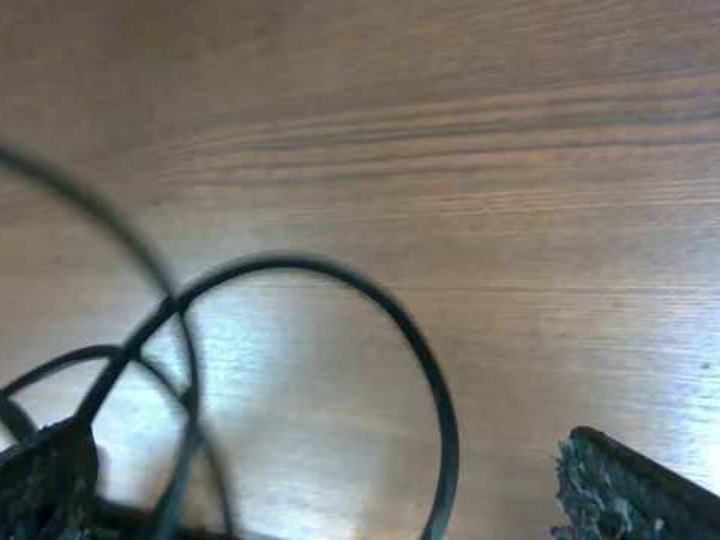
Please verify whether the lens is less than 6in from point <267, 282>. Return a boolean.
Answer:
False
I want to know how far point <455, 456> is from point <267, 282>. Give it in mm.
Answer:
170
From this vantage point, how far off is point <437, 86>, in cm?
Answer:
25.4
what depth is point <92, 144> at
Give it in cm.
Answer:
35.1
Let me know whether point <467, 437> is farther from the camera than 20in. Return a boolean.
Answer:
False
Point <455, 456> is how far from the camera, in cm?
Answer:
32.2
